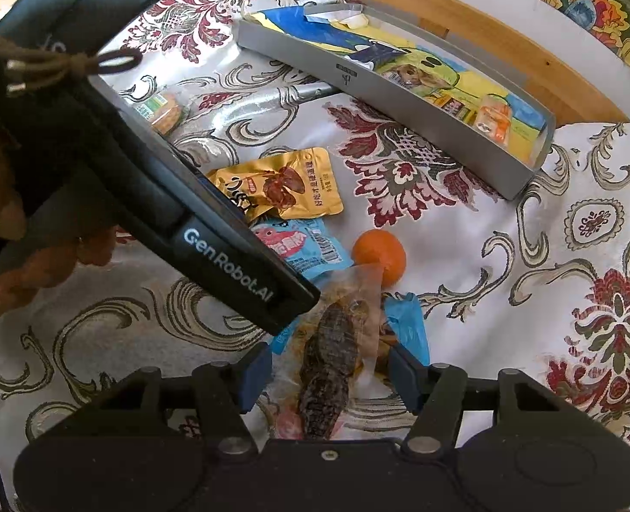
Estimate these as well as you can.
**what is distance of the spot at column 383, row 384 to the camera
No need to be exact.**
around 15 centimeters

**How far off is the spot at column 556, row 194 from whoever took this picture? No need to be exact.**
around 23 centimeters

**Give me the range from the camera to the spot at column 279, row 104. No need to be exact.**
around 27 centimeters

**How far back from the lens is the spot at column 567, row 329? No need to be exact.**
around 14 centimeters

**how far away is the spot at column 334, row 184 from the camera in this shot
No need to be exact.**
around 24 centimeters

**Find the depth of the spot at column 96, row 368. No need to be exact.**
around 13 centimeters

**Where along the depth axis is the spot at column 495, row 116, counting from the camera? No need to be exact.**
around 25 centimeters

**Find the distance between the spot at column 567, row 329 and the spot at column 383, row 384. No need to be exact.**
around 12 centimeters

